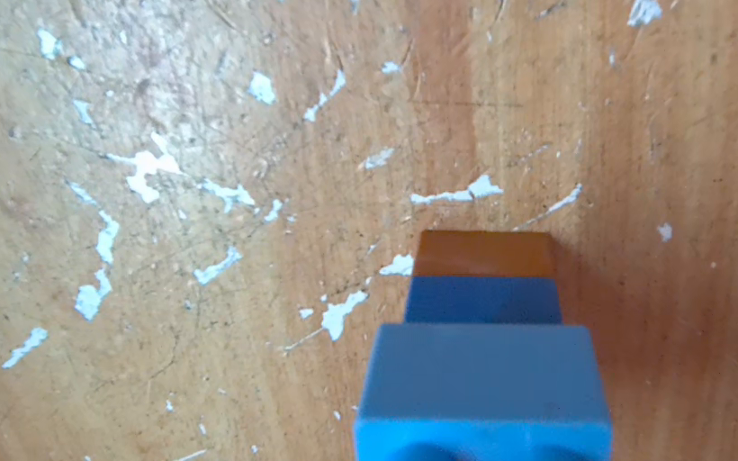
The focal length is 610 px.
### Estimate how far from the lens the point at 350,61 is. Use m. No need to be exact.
Roughly 0.13 metres from the viewpoint.

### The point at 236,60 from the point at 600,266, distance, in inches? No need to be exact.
I'd say 4 inches.

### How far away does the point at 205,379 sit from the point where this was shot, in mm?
Maybe 181 millimetres.

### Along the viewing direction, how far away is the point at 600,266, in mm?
Approximately 143 millimetres.

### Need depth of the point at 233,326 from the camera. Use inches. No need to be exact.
Looks like 7 inches.

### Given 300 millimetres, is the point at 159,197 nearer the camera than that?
yes

